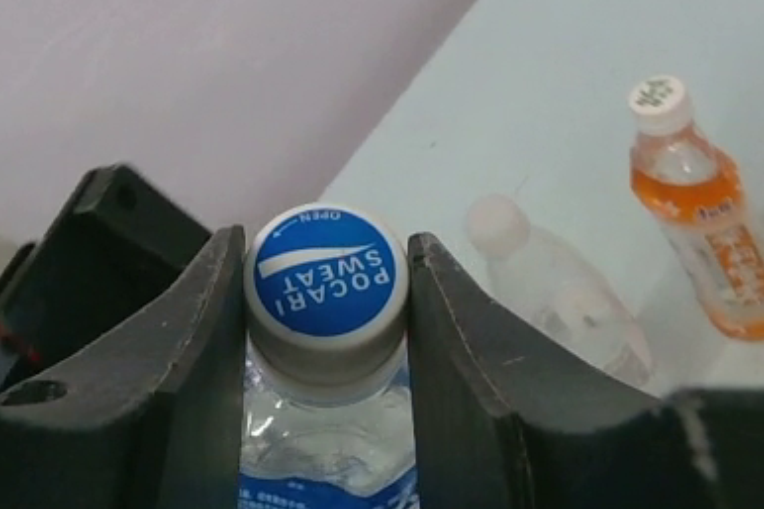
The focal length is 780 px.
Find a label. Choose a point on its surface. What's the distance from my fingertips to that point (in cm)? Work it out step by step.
Where the fingertips would meet: at (330, 247), depth: about 14.9 cm
Label: at (325, 262), depth: about 13.1 cm
Ahead = object depth - fingertip depth = 13.1 - 14.9 = -1.8 cm
Right of the fingertips: about -0.1 cm
Down from the fingertips: about 0.1 cm
Total distance = sqrt(ahead^2 + right^2 + down^2) = sqrt((-1.8)^2 + (-0.1)^2 + 0.1^2) = 1.8 cm
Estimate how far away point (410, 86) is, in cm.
93.8
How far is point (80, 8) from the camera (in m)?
0.770
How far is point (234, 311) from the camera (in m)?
0.118
